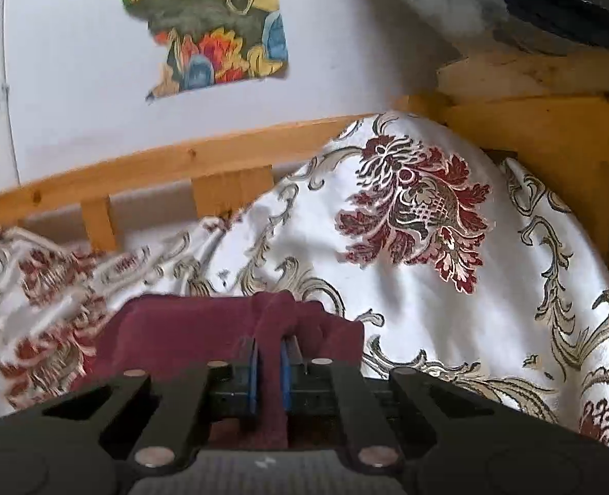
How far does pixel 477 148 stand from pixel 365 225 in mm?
170

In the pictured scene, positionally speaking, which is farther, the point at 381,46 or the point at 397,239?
the point at 381,46

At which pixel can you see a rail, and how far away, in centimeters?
(109, 185), 52.2 centimeters

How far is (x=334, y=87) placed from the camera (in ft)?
1.907

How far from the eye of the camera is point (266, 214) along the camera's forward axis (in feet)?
1.406

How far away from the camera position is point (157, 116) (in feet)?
1.865

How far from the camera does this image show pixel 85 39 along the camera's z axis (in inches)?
20.33

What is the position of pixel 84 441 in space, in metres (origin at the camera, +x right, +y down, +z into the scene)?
(-0.037, 0.033, 0.051)

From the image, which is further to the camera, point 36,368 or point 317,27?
point 317,27

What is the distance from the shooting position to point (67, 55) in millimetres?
520

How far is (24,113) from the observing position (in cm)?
53.6

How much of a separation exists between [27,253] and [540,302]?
0.675 metres

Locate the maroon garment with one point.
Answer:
(181, 329)

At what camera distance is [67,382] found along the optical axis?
28.2 cm

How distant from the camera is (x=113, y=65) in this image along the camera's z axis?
53.7 cm

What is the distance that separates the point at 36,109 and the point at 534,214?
2.509 ft

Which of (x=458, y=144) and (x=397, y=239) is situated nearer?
(x=397, y=239)

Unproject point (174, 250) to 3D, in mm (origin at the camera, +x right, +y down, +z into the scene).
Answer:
(-165, 4, 465)

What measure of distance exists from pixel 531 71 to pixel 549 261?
205mm
